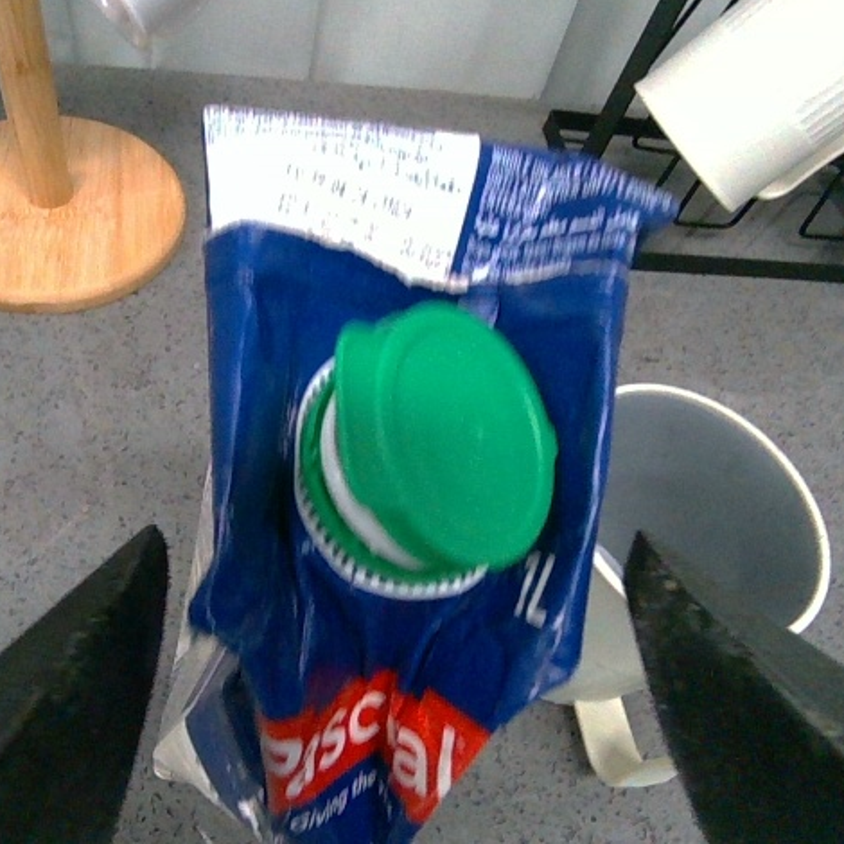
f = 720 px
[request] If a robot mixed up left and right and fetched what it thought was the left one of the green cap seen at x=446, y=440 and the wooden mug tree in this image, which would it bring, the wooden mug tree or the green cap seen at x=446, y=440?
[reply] the green cap
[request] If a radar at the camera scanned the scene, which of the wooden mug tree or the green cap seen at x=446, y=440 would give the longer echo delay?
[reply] the wooden mug tree
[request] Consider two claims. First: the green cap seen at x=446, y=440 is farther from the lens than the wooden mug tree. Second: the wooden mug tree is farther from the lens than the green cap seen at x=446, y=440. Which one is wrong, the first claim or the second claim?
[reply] the first claim
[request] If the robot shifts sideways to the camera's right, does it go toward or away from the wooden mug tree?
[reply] away from
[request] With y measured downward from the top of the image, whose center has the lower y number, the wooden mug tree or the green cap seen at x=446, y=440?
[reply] the wooden mug tree
